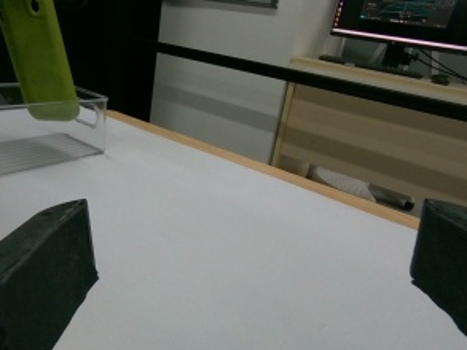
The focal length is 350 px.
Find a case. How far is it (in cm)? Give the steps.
Position in the image: (37, 54)
Edge pixels: (13, 65), (66, 51)
Apparent size = sqrt((66 - 13)**2 + (65 - 51)**2) = 55 px
Real size ~ 6.5 cm
Distance = focal length * real size / apparent size = 350 * 6.5 / 55 = 41.4 cm
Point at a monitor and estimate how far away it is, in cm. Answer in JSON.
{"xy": [412, 24], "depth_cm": 149.4}
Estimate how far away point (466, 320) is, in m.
0.079
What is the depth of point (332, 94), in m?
1.394
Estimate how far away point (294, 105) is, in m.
1.492
